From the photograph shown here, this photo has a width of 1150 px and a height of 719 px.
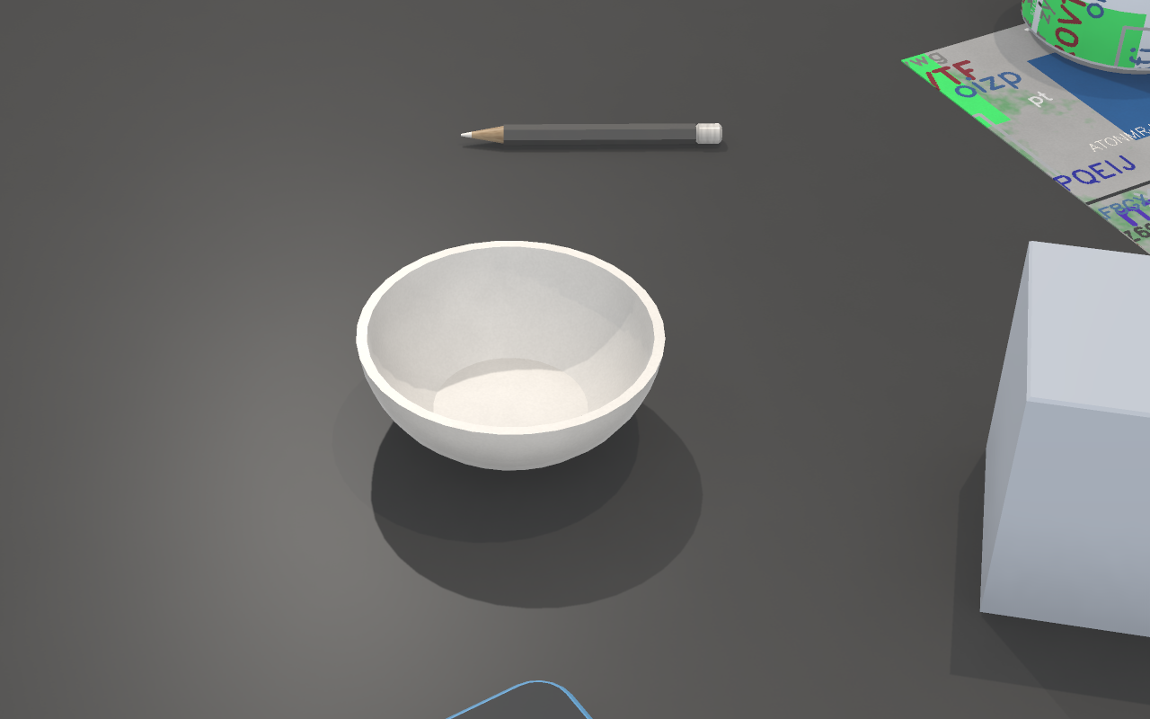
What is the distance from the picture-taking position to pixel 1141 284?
51.6 cm

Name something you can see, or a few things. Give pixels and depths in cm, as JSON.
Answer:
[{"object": "pencil", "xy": [601, 134], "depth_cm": 69.1}]

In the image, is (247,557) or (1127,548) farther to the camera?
(247,557)

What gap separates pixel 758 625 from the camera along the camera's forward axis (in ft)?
1.715

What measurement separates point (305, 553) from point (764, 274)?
18.5 centimetres

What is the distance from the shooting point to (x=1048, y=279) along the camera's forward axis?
516 millimetres

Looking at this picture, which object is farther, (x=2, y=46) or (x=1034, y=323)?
(x=2, y=46)

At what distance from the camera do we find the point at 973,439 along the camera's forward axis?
1.906 feet

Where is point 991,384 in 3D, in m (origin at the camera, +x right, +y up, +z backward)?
(0.125, -0.007, -0.601)

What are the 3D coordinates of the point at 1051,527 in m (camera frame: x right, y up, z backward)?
(0.120, -0.042, -0.504)

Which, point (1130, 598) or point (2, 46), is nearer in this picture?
point (1130, 598)

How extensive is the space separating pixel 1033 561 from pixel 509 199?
23.4cm

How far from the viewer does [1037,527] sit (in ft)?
1.656

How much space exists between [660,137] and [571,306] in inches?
4.62

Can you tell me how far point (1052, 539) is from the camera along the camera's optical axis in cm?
50.7

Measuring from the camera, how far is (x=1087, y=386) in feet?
1.588

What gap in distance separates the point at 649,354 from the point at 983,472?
101 millimetres

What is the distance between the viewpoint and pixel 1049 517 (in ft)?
1.647
